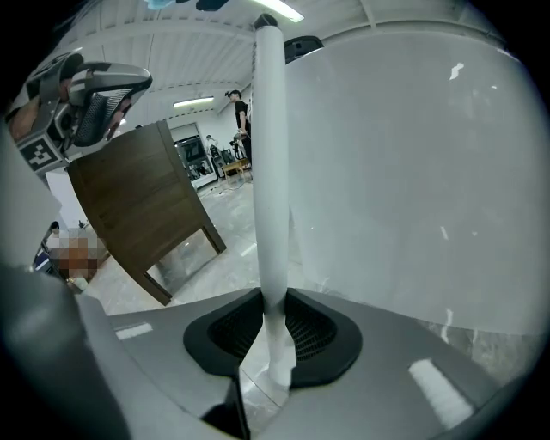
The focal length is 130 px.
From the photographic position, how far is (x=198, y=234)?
1024 mm

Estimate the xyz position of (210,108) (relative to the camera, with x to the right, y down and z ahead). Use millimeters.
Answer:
(-2421, -4151, 3539)

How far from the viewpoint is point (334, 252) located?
1.038 ft

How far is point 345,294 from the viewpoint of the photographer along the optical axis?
0.351 metres

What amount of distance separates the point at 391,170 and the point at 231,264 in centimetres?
67.7

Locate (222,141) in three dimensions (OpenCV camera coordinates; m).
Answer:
(-2.043, -3.046, 4.232)

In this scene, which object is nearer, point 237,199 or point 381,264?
point 381,264

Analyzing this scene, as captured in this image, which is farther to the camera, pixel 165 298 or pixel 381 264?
pixel 165 298

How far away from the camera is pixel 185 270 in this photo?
2.136 feet

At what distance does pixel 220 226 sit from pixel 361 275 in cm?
101.7

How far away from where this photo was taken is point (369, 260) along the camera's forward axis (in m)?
0.255

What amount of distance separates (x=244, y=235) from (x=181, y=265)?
45.5 centimetres

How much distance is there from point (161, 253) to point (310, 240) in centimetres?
61.4

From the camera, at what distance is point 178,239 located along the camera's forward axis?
1.687ft

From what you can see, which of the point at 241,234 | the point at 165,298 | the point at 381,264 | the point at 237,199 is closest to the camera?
the point at 381,264

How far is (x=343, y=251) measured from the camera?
0.298 metres

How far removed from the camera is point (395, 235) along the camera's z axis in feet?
0.633
